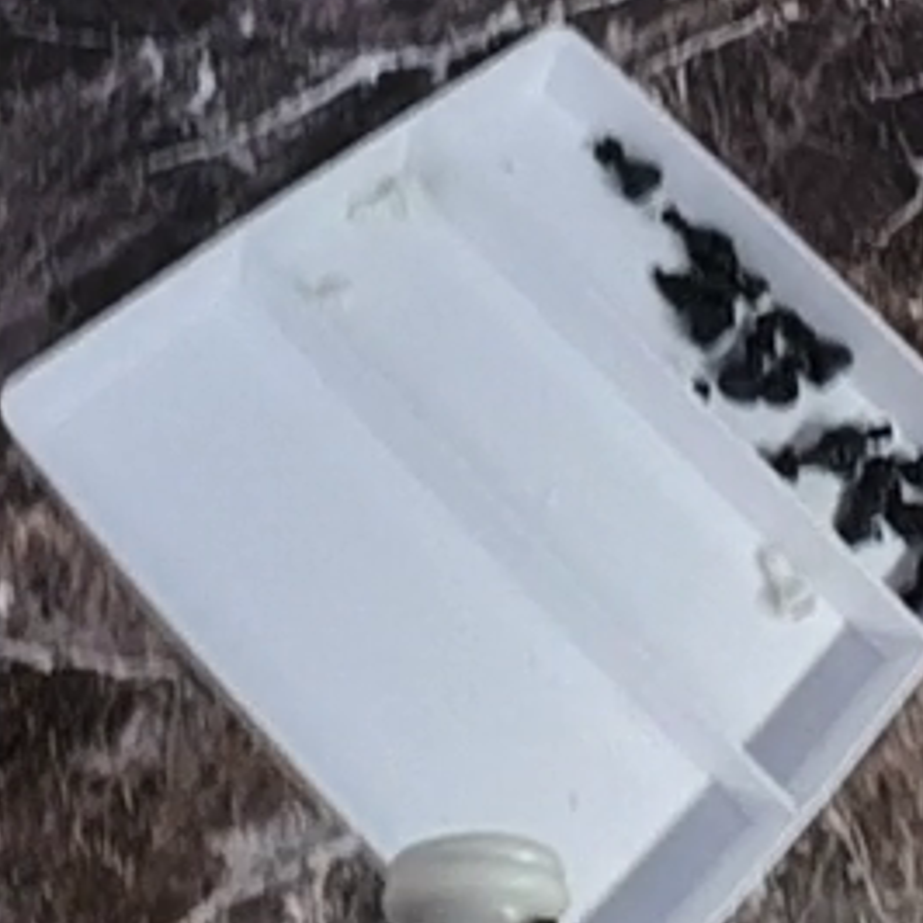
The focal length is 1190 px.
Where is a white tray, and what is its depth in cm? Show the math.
Position in the image: (400, 456)
Edge pixels: (258, 216), (832, 791)
Size in the image = √((832 - 258)² + (791 - 216)²) = 812 px
True size ≈ 26.9 cm
Depth = focal length × true size / size in the image = 1190 × 26.9 / 812 = 39.4 cm
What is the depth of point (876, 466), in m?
0.43
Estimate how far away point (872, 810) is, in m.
0.38
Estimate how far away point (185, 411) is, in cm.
39.5
